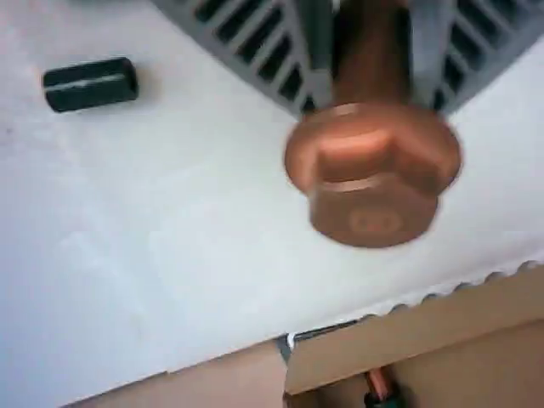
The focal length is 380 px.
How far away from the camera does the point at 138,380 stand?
30.7cm

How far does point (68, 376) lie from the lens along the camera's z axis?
0.305 metres

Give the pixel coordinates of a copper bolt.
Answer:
[371, 174]

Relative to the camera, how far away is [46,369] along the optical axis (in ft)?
0.996
